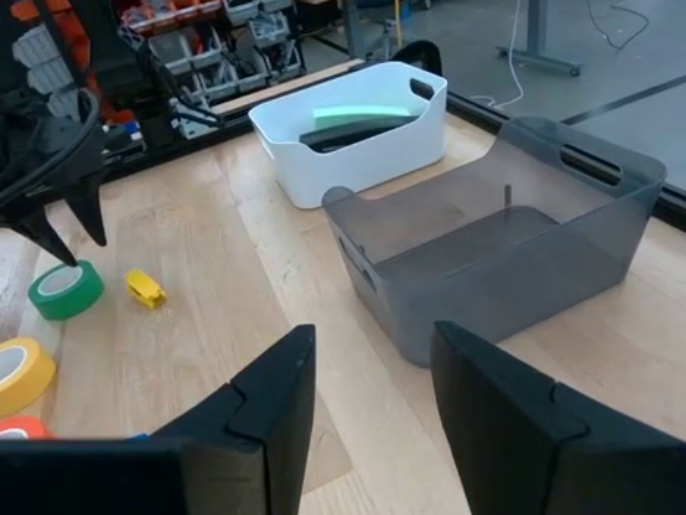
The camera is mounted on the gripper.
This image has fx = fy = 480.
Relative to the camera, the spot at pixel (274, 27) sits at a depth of 213cm.
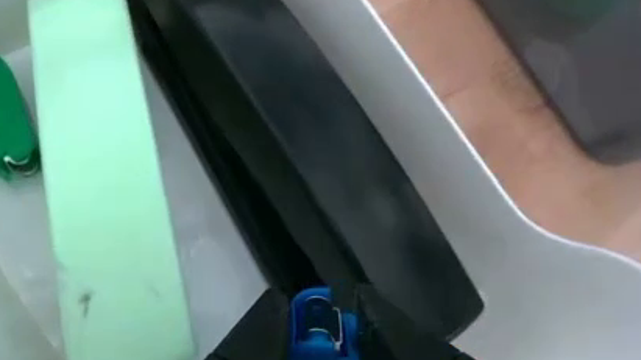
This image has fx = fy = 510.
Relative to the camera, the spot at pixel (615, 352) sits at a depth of 13cm.
